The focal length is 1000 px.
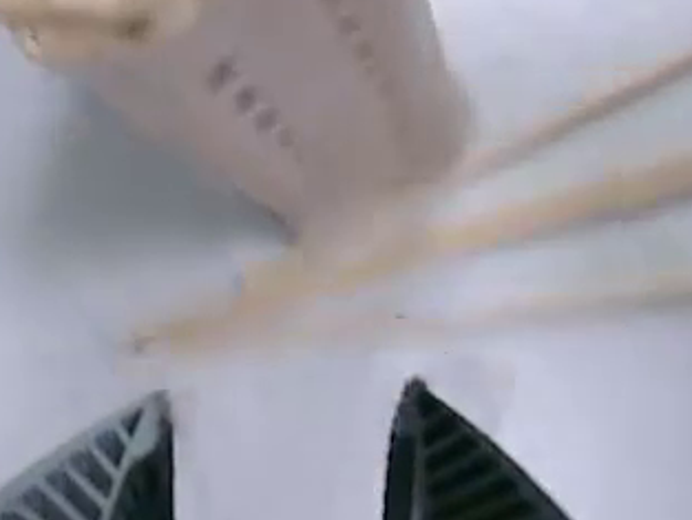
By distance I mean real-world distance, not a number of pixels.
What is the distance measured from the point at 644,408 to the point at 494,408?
41 millimetres

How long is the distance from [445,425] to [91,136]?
0.27 meters

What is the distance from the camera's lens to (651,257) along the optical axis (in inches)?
12.01

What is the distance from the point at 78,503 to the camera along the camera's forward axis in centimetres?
10.5

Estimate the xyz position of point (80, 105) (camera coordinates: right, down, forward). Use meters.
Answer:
(-0.099, -0.058, 0.365)

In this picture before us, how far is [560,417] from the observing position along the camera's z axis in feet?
0.99

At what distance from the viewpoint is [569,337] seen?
306 millimetres

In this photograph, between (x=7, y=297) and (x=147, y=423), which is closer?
(x=147, y=423)

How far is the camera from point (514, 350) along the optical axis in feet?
1.01

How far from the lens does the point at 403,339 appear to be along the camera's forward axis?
317 mm

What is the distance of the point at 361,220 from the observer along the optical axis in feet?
1.08

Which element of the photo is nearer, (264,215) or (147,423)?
(147,423)

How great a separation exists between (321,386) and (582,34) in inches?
5.43

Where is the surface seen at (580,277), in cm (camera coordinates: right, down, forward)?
(6.9, 0.5, 30.8)

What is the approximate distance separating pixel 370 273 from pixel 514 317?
1.83 inches

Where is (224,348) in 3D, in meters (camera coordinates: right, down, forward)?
(-0.040, 0.030, 0.330)

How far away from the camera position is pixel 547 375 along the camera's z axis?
30.5cm

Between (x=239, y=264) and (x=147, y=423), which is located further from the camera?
(x=239, y=264)

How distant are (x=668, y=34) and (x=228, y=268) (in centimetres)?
15.6

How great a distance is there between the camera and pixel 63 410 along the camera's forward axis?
1.121ft

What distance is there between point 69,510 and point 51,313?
0.847 ft
